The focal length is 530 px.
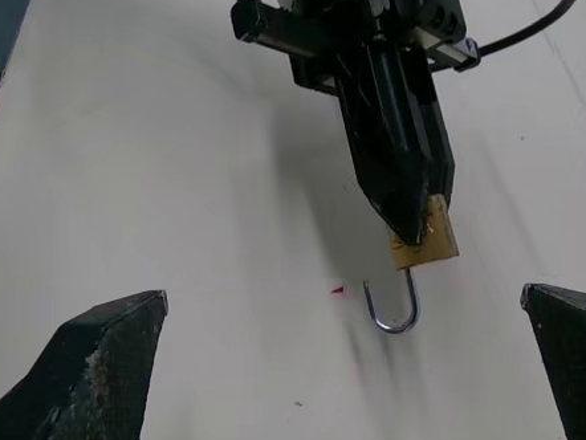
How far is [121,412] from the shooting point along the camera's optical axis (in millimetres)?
77

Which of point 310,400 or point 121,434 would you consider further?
point 310,400

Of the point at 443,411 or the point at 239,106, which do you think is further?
the point at 239,106

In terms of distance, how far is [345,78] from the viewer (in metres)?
0.187

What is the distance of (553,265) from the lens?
0.916 ft

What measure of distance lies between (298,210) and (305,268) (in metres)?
0.033

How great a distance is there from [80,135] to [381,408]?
18.7cm

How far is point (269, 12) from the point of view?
17.2 cm

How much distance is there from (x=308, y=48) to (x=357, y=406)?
0.137 meters

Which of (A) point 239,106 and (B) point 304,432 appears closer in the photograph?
(B) point 304,432

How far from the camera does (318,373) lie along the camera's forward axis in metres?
0.210

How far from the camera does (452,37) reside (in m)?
0.197

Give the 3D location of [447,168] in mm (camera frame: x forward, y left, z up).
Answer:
(194, -57, 18)

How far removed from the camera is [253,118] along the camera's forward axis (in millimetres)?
285

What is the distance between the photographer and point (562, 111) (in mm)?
359

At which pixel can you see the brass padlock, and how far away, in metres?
(430, 241), 0.185 metres

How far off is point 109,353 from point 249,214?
7.00 inches

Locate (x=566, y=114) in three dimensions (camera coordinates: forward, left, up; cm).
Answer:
(35.9, -18.5, 7.1)
